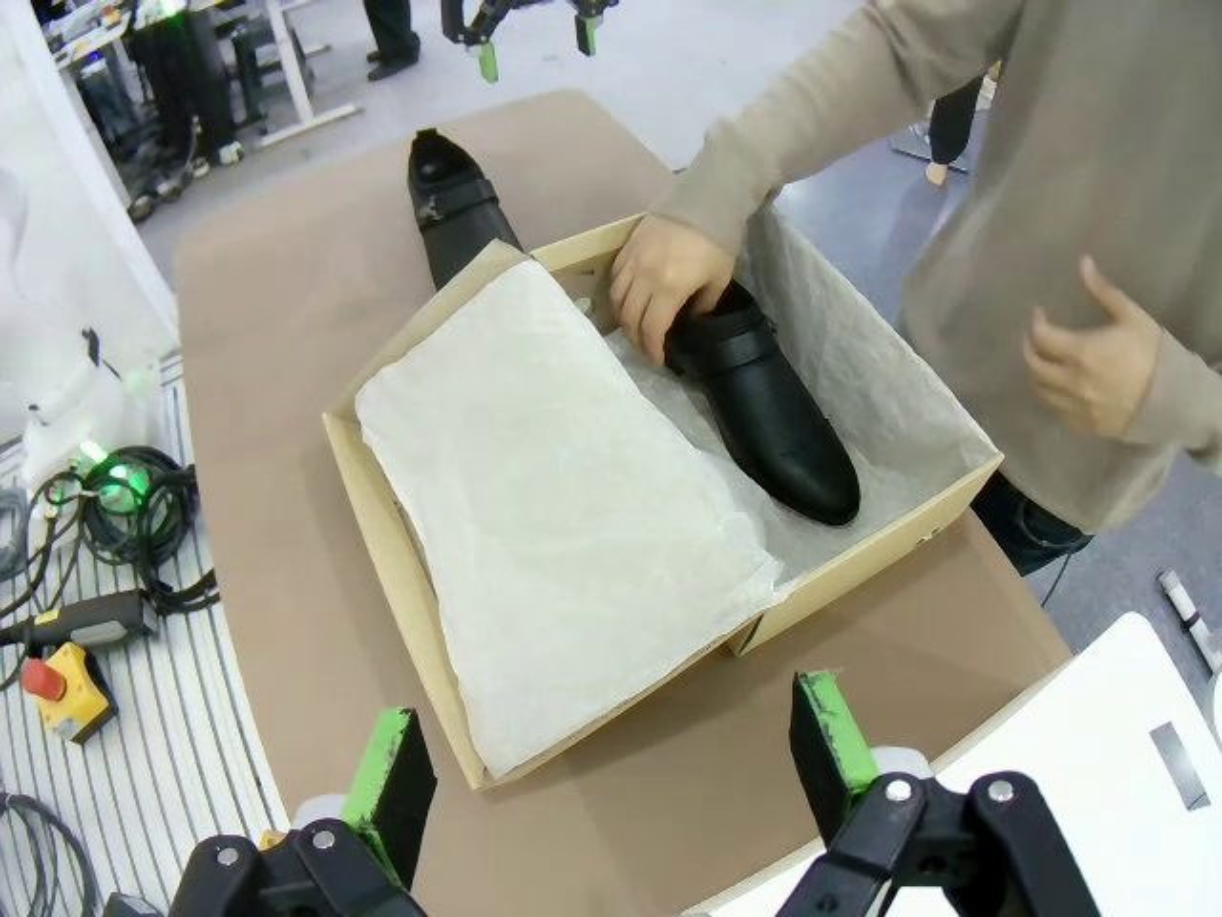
Give me a length estimate for the shoe located at [778, 434]. (Unit: centimetres) 19.8
Does the width of the shoe located at [778, 434] exceed 6 centimeters? yes
distance camera the box located at [579, 262]
(Unit: centimetres) 55.2
Estimate depth: the shoe located at [778, 434]. (Unit: centimetres) 51.8
